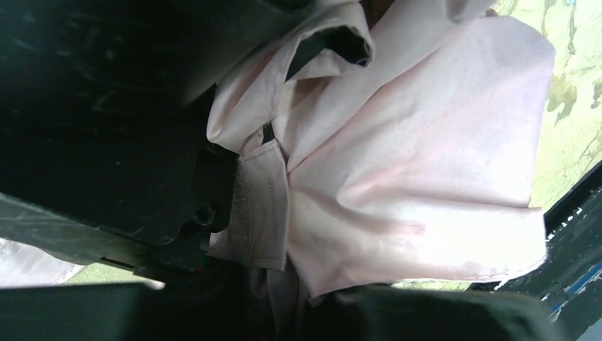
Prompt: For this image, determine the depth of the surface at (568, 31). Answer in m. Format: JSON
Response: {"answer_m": 0.17}

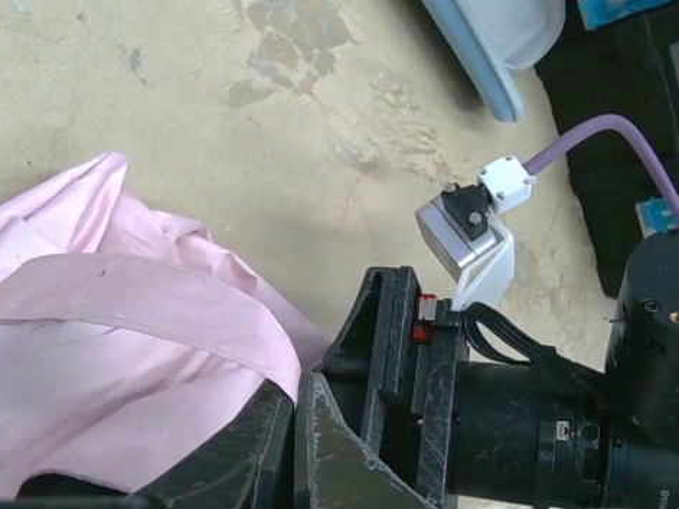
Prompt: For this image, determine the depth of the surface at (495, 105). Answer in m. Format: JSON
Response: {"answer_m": 0.46}

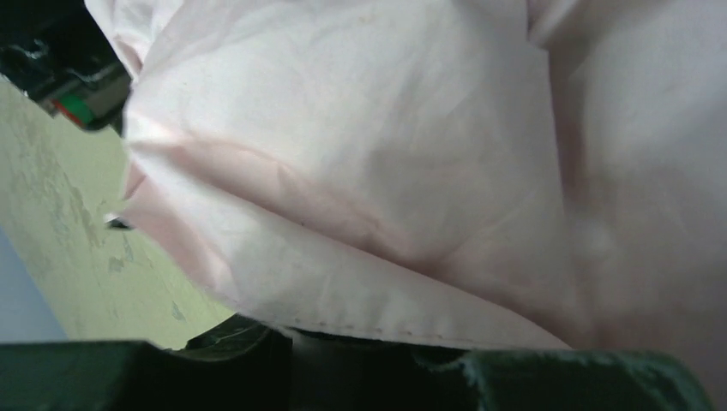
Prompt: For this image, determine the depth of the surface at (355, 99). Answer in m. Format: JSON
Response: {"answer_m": 0.08}

